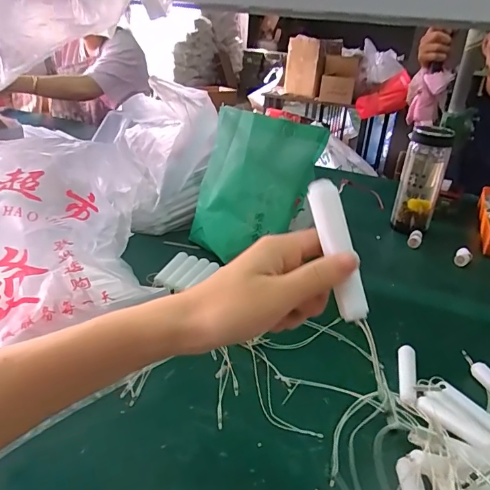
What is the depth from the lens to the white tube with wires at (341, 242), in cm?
27.1
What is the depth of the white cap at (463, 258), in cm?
79.3
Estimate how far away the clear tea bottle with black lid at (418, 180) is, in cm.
86.5
